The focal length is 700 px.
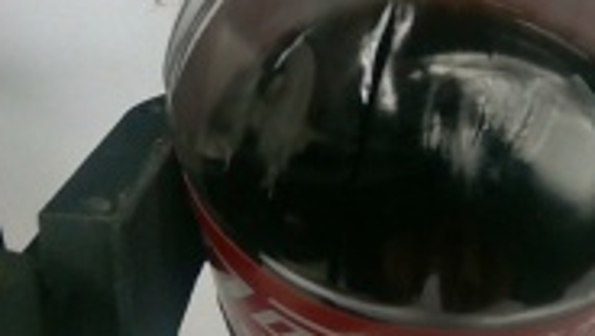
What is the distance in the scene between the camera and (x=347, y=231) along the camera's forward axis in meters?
0.070

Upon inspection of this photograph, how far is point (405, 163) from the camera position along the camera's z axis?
0.067m

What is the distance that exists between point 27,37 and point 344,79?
0.263 metres

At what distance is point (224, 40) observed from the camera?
0.075 m

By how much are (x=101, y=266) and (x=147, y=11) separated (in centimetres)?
24.2

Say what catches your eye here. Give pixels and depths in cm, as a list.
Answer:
- cola bottle [444,127]: 6.6 cm

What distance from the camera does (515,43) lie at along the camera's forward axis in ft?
0.214

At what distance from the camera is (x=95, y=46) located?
11.45 inches

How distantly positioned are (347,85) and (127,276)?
31 mm

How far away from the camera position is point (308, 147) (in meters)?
0.070

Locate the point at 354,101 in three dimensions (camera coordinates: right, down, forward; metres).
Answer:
(0.006, -0.006, 0.067)

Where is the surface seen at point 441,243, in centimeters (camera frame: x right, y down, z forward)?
(1.4, 0.7, 6.8)

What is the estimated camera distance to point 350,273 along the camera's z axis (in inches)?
2.80

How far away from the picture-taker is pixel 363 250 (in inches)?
2.76
